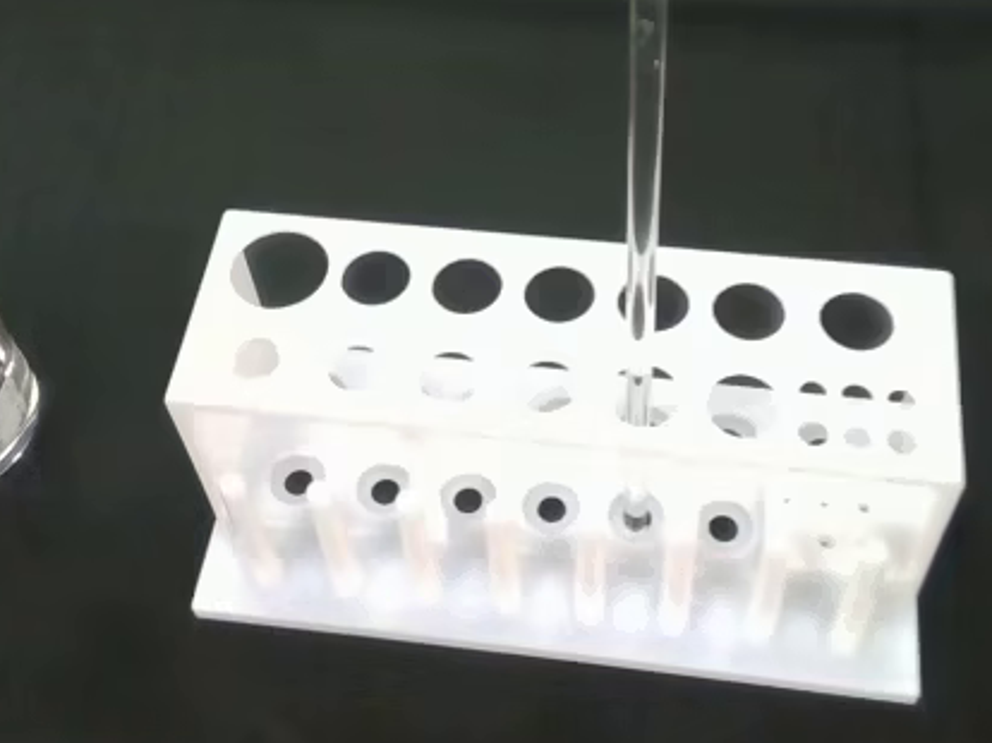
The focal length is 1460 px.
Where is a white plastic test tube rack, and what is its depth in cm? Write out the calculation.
Pixel: (561, 451)
Opposite edges: (166, 394), (962, 492)
Size in the image = sqrt((962 - 166)^2 + (492 - 394)^2) = 802 px
Actual size: about 22.8 cm
Distance from the camera = focal length * actual size / size in the image = 1460 * 22.8 / 802 = 41.5 cm
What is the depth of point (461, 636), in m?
0.47
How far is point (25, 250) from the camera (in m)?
0.57
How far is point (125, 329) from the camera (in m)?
0.55
